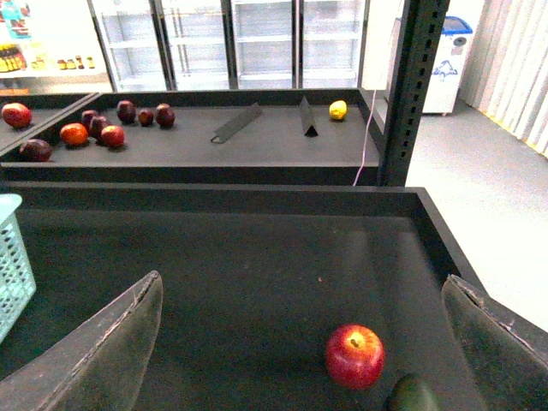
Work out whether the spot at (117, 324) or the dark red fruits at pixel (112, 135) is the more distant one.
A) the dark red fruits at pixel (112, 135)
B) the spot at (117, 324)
A
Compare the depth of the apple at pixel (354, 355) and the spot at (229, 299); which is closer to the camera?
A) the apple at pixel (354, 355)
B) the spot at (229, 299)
A
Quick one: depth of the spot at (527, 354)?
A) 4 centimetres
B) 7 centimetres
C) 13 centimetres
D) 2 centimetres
B
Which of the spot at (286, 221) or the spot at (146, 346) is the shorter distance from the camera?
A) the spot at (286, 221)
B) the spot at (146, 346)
B
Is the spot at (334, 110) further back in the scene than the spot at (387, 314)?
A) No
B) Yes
B
